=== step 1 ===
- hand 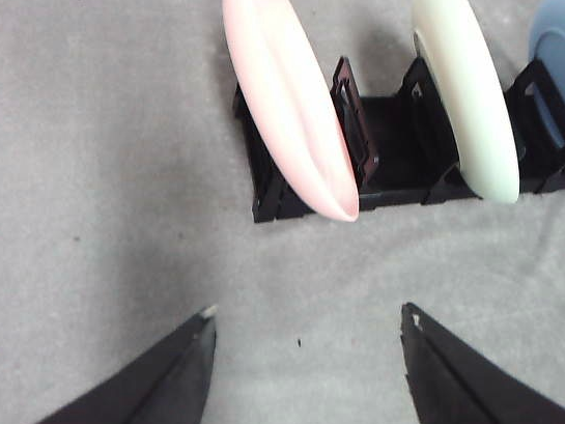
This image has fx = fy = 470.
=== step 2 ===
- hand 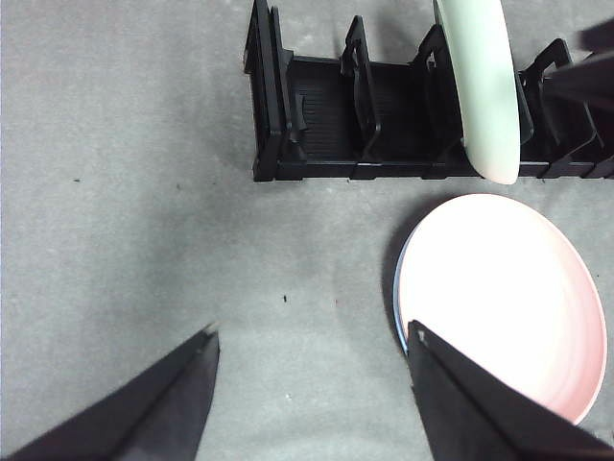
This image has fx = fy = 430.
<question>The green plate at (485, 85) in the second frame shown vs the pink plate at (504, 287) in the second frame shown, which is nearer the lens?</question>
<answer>The green plate</answer>
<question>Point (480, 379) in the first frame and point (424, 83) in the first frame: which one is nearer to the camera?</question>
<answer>Point (480, 379) in the first frame</answer>
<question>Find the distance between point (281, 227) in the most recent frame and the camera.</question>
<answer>About 36.2 cm</answer>
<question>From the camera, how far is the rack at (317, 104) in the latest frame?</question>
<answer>About 39.9 cm</answer>
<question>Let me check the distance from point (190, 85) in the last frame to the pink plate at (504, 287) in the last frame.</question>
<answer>About 33.4 cm</answer>
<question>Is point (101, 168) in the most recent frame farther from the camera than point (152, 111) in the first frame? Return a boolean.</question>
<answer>False</answer>
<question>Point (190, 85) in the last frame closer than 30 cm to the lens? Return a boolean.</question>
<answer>False</answer>
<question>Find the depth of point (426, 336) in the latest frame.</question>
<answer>About 10.9 cm</answer>
